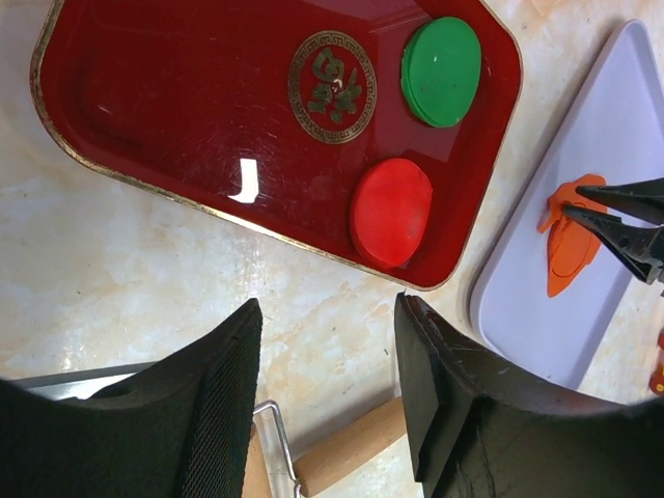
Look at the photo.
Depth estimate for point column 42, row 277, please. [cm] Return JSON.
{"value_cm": 17}

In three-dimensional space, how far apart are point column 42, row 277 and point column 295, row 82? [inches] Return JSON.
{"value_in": 5}

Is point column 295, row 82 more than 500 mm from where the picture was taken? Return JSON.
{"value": false}

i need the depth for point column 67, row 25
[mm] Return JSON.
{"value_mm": 154}

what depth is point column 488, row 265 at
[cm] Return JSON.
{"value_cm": 33}

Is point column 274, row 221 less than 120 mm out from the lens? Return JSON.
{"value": false}

